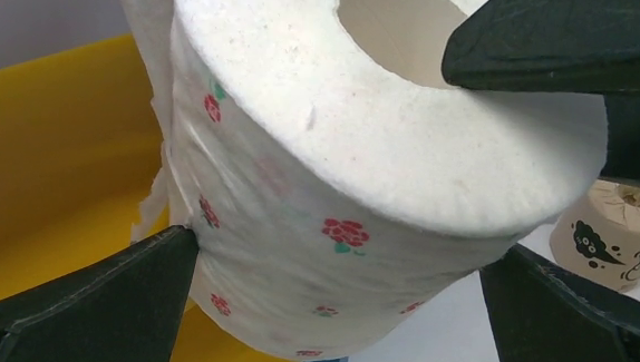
**Which of the spot at pixel x=186, y=179 and the spot at pixel x=58, y=353 is the camera farther from?**
The spot at pixel x=186, y=179.

**Which is closer to the camera if you compare the spot at pixel x=384, y=38 and the spot at pixel x=109, y=139?**
The spot at pixel x=384, y=38 is the nearer one.

**Estimate the true distance between the spot at pixel x=593, y=17 and the spot at pixel x=109, y=139.**
Roughly 220 mm.

**distance from camera to the spot at pixel x=593, y=17?**
86 mm or so.

